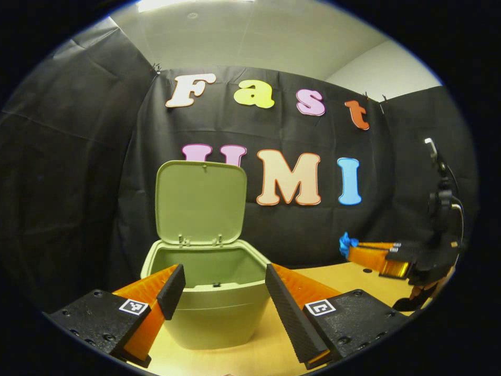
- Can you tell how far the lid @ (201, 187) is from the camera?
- 314 millimetres
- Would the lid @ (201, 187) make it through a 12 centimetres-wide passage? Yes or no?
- no
